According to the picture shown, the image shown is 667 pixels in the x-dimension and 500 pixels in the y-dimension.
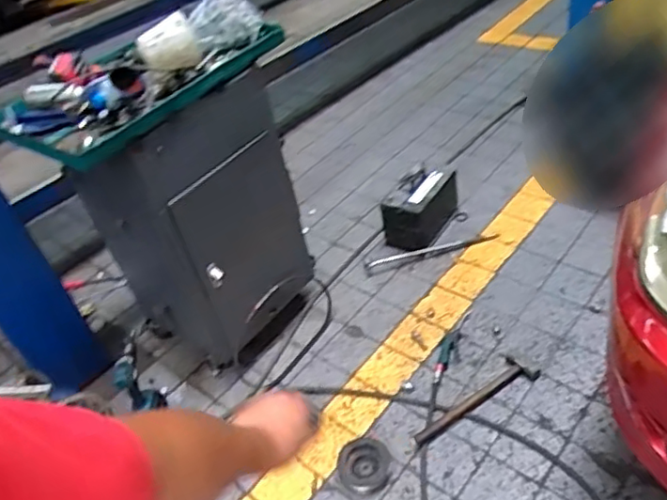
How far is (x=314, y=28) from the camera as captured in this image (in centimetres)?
279.5

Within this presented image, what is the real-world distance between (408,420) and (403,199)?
77.8cm

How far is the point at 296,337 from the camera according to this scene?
79.89 inches

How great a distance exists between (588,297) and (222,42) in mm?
1335

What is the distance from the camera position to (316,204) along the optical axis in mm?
2621

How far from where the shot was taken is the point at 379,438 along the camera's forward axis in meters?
1.70

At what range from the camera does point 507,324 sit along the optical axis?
1.88 m

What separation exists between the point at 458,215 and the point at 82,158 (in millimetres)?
1356

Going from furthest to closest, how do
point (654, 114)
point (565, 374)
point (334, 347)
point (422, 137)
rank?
1. point (422, 137)
2. point (654, 114)
3. point (334, 347)
4. point (565, 374)

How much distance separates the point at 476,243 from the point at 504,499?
933mm

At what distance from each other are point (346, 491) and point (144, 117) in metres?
1.07

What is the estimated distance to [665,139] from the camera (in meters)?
2.44

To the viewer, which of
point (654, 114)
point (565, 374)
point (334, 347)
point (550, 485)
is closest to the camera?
point (550, 485)

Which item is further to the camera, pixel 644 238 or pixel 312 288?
pixel 312 288

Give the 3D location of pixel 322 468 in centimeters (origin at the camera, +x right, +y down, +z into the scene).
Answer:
(-3.0, 59.8, 165.0)

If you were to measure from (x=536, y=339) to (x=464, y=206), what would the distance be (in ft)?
2.16

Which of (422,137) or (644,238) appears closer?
(644,238)

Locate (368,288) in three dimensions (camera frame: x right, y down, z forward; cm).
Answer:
(12.3, 13.3, 210.8)

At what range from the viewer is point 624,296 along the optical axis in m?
1.06

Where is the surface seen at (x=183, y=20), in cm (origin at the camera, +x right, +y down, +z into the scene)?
(-36.5, -55.9, 146.8)

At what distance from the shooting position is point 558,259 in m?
2.04

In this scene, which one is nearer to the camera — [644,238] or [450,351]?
[644,238]

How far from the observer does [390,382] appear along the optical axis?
5.936 feet
